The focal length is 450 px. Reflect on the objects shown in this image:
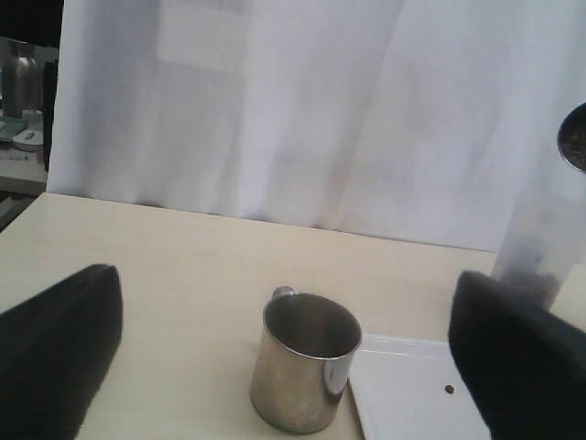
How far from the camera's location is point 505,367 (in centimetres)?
9.5

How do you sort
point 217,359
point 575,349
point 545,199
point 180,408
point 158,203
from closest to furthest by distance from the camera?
point 575,349 < point 180,408 < point 217,359 < point 545,199 < point 158,203

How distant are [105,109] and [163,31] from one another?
13.5 cm

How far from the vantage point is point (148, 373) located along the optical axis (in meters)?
0.390

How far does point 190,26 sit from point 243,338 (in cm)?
40.3

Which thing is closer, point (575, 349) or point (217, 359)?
point (575, 349)

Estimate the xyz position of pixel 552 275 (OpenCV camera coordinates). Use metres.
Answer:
(0.289, 0.084, 0.502)

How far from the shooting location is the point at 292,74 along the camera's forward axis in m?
0.632

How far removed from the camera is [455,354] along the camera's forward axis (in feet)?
0.390

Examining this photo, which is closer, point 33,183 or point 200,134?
point 200,134

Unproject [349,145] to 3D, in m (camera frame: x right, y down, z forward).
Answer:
(0.088, -0.082, 0.681)

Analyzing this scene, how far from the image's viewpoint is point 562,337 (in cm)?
8.3

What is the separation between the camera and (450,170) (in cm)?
71.3

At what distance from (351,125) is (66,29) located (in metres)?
0.403

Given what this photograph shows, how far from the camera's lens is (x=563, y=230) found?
0.496m

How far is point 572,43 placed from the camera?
65.6 centimetres

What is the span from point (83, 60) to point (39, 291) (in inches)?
12.28

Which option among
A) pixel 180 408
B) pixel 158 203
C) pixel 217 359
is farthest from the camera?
pixel 158 203

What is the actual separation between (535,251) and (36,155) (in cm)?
81.2

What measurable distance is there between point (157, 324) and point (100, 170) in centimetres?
31.0

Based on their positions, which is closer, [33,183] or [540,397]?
[540,397]

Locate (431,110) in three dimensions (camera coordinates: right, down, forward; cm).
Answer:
(20.9, -13.2, 67.3)

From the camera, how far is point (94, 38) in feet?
1.949
